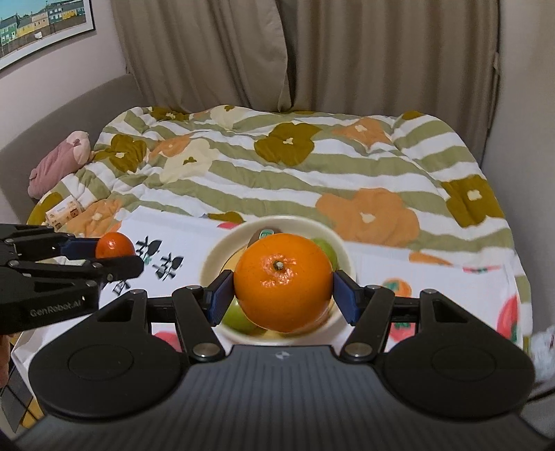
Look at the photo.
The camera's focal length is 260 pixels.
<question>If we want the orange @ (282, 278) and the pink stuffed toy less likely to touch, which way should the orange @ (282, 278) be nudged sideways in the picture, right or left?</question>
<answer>right</answer>
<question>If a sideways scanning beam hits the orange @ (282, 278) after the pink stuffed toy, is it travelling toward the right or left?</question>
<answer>right</answer>
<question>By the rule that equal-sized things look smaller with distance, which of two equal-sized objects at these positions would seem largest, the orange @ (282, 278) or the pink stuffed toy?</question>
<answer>the orange</answer>
